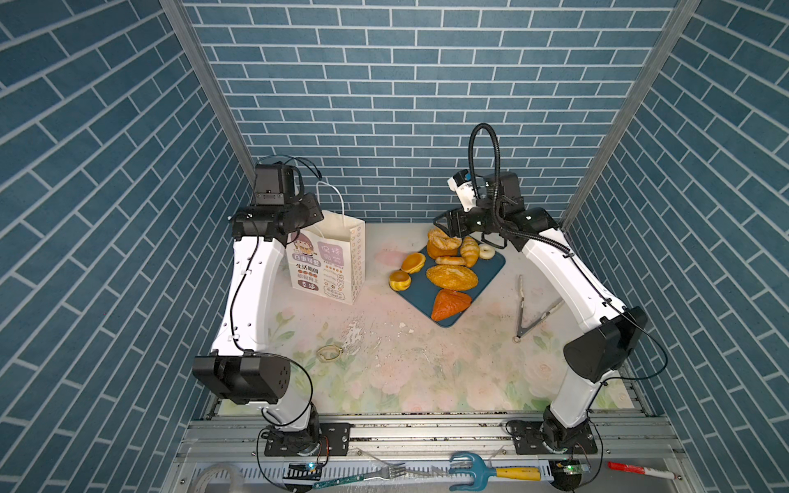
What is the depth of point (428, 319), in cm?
96.9
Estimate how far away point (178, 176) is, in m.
0.76
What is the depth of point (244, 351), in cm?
42.0
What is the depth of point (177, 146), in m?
0.73
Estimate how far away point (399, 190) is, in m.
1.16
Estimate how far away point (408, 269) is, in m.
1.05
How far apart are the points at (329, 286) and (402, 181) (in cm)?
46.8
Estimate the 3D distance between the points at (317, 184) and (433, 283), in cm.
49.0
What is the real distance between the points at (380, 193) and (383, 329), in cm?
52.4
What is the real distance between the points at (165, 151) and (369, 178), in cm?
58.8
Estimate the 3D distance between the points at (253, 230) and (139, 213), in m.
0.37
